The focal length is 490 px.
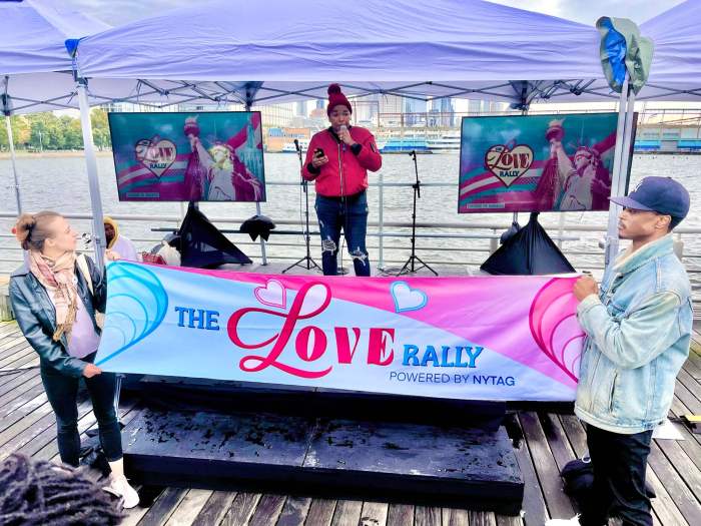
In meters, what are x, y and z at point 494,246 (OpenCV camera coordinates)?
(2.00, -0.22, 6.86)

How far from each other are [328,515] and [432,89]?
18.1 feet

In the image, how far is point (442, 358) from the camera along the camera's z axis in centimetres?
284

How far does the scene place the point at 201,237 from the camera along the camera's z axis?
239 inches

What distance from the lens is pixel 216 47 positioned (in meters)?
3.22

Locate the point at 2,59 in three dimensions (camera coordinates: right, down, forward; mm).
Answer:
(-2457, -1435, 3482)

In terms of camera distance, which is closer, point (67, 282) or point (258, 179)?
point (67, 282)

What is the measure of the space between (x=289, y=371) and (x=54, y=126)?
120 feet

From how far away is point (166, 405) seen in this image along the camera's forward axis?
351 centimetres

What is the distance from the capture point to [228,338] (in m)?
2.95

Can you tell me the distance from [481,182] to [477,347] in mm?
3257

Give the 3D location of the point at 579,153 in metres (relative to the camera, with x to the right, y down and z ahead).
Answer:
(2.51, -1.20, 5.41)

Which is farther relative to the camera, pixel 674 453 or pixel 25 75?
pixel 25 75

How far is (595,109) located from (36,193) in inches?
1128

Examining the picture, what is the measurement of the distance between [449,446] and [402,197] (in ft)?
67.1

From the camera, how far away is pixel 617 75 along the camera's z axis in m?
2.98

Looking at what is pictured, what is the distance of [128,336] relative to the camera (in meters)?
2.96

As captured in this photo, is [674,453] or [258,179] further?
[258,179]

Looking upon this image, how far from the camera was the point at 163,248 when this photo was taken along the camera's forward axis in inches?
224

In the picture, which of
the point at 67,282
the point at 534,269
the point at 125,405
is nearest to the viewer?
the point at 67,282

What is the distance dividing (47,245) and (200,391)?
1.44 meters

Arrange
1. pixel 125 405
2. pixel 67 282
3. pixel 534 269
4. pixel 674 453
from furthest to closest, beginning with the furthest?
1. pixel 534 269
2. pixel 125 405
3. pixel 674 453
4. pixel 67 282

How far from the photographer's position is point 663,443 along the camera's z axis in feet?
11.1
